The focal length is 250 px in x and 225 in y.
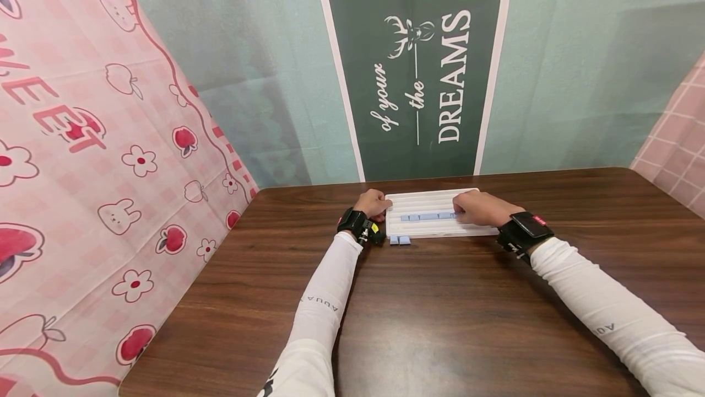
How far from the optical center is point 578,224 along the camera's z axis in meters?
0.508

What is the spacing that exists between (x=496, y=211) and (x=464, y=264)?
130mm

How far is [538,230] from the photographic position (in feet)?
1.244

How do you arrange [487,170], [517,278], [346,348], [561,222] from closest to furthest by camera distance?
1. [346,348]
2. [517,278]
3. [561,222]
4. [487,170]

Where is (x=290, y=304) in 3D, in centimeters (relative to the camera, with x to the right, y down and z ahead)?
(-10.7, 22.0, 47.7)

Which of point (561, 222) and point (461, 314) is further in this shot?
point (561, 222)

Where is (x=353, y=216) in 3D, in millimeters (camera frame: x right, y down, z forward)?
(14, 39, 513)

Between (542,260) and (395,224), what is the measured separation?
0.275 m

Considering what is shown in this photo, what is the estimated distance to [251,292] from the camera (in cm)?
51.2

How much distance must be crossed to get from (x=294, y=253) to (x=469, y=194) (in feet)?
1.302

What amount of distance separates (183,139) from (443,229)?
618 millimetres

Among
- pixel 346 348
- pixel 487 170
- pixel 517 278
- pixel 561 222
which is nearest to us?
pixel 346 348

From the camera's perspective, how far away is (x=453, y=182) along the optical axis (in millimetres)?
702

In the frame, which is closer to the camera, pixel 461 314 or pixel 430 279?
pixel 461 314

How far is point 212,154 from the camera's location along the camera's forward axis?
66.2cm

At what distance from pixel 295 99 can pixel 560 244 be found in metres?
0.609

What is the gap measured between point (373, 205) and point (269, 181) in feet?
1.314

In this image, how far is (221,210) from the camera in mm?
669

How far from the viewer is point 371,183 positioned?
2.495 ft

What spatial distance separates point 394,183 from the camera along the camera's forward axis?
74.1 cm

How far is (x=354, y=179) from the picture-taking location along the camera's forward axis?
0.766 m

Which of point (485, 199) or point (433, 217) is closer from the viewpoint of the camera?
point (485, 199)

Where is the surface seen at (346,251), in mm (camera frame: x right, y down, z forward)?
(0, 108, 473)
